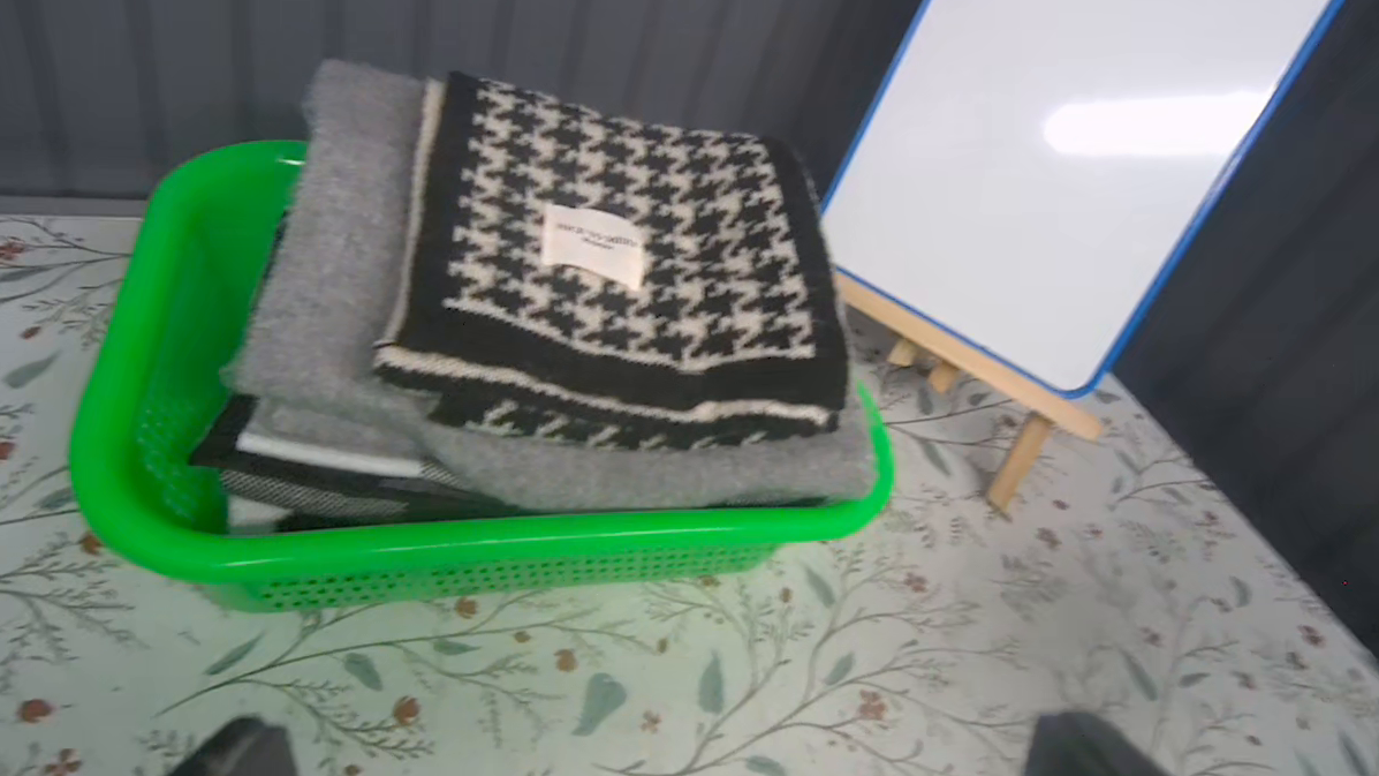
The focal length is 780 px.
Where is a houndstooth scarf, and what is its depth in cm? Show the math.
Position in the image: (694, 360)
Opposite edges: (409, 240), (839, 327)
Span in pixels = sqrt((839 - 409)^2 + (327 - 240)^2) = 439 px
Real span: about 18.8 cm
Distance from the camera = focal length * real span / span in pixels = 780 * 18.8 / 439 = 33.4 cm
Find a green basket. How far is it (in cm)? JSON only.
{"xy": [157, 393], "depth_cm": 34.0}
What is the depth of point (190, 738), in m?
0.319
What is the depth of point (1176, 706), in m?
0.464
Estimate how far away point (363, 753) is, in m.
0.332
